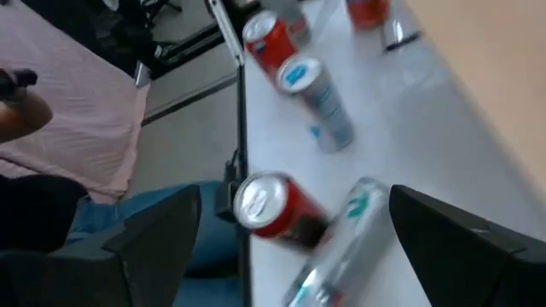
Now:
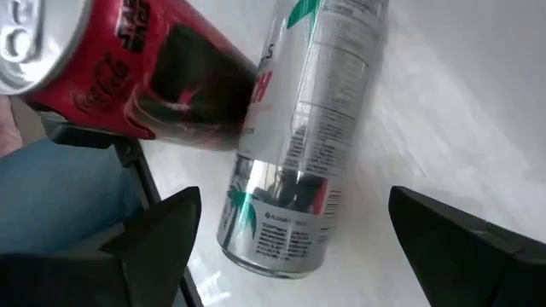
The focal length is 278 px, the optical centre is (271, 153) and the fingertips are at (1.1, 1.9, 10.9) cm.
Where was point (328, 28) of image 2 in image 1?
[365, 226]
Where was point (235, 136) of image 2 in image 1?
[310, 253]
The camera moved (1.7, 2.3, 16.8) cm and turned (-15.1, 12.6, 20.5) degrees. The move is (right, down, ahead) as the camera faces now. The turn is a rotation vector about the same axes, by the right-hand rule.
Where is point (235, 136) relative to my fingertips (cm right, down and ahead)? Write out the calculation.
In image 1: (310, 253)
Lens distortion: small, but the shift is too small to rely on once the turn is undone
Depth: about 16.2 cm
Right of the camera = (x - centre x) * depth / focal length = (235 - 271) * 16.2 / 278 = -2.1 cm
Down from the camera = (y - centre y) * depth / focal length = (136 - 153) * 16.2 / 278 = -1.0 cm
From the fingertips = (right, down, depth) - fingertips = (-2.1, -1.0, 16.2) - (1.1, 1.9, 10.9) = (-3.2, -2.9, 5.3) cm
Is that point where the fingertips would close? no
